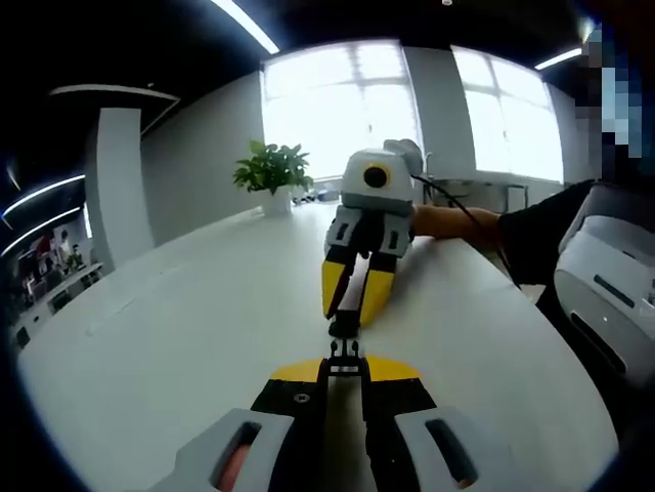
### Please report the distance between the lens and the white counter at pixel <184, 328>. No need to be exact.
roughly 19 centimetres

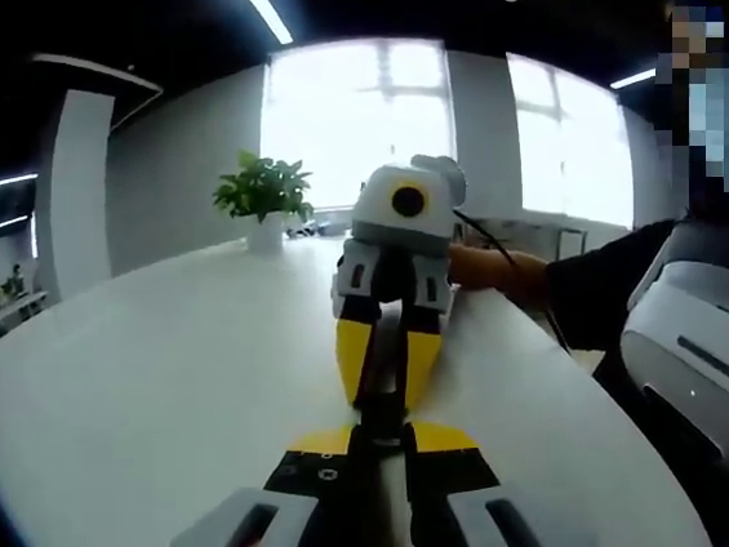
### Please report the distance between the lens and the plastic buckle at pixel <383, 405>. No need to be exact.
roughly 13 centimetres

